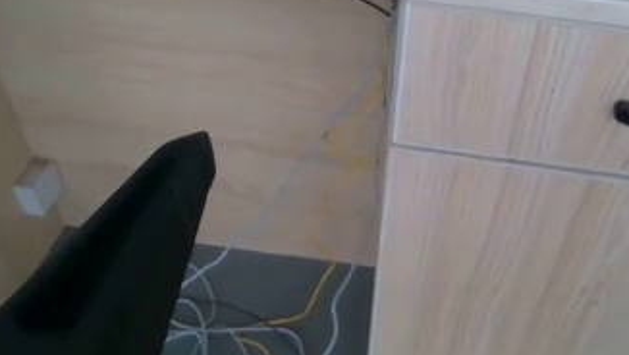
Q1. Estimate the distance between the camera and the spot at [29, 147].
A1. ~1243 mm.

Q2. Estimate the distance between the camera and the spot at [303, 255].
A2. ~1321 mm.

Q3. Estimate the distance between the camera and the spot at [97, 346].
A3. ~85 mm.

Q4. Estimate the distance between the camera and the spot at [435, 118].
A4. ~454 mm.

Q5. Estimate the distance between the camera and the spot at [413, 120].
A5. ~457 mm.

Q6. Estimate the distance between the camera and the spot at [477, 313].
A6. ~607 mm.

